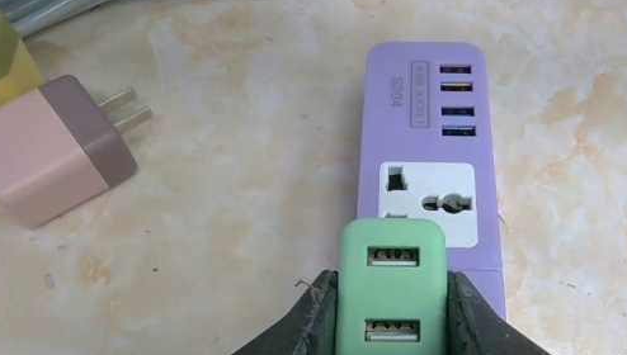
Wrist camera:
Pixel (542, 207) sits 22.2 cm from the camera.
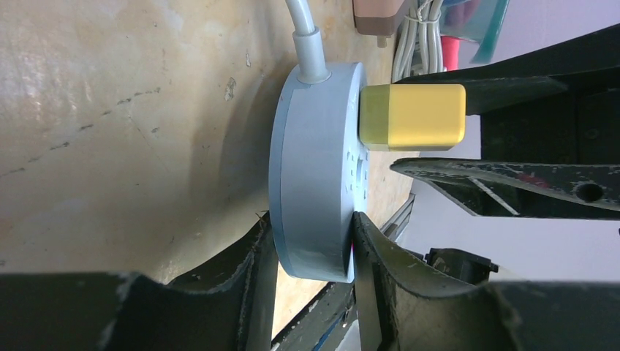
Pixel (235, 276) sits 7.4 cm from the camera.
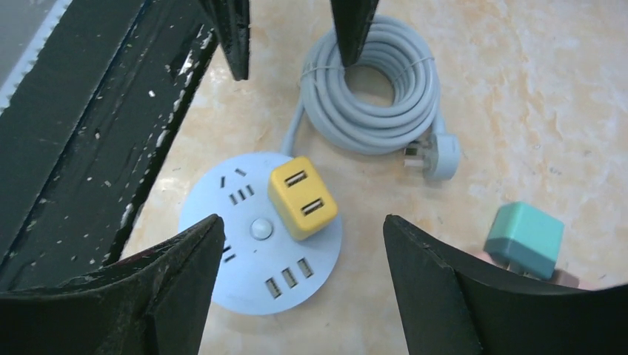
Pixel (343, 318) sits 23.0 cm from the camera.
